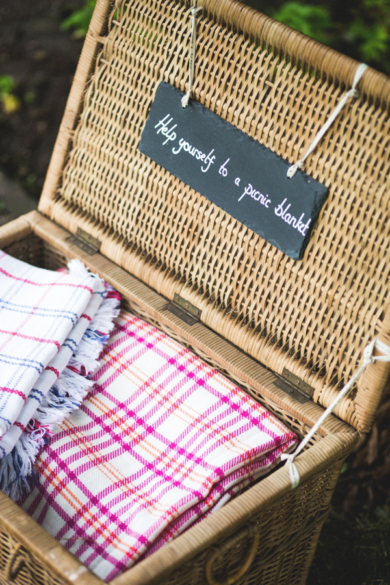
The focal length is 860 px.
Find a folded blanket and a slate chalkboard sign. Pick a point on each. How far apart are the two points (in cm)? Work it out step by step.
Folded blanket: at (149, 450), depth: about 114.6 cm
Slate chalkboard sign: at (232, 170), depth: about 116.7 cm
Offset in the image plane: about 39.1 cm
Depth offset = 116.7 - 114.6 = 2.1 cm
Distance = sqrt(offset in the image plane^2 + depth offset^2) = sqrt(39.1^2 + 2.1^2) = 39.2 cm
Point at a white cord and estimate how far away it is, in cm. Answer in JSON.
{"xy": [330, 120], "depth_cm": 106.8}
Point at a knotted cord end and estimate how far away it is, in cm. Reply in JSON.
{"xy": [292, 468], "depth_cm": 102.5}
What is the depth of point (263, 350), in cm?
118.7
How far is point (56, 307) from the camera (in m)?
1.224
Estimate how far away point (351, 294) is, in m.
1.096
